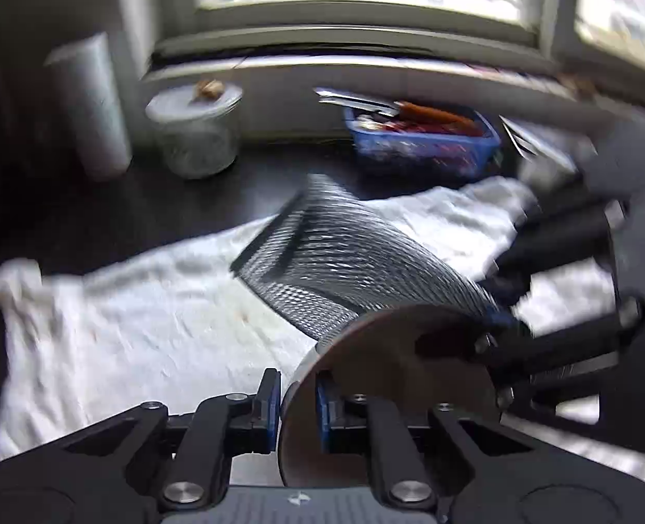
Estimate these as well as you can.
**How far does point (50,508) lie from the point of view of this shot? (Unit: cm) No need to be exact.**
4 cm

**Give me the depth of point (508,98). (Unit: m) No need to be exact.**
0.43 m

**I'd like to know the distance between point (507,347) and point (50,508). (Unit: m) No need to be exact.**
0.14 m

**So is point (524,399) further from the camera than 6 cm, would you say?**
Yes

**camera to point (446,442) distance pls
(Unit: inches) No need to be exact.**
3 in

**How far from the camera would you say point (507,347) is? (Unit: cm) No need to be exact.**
13 cm

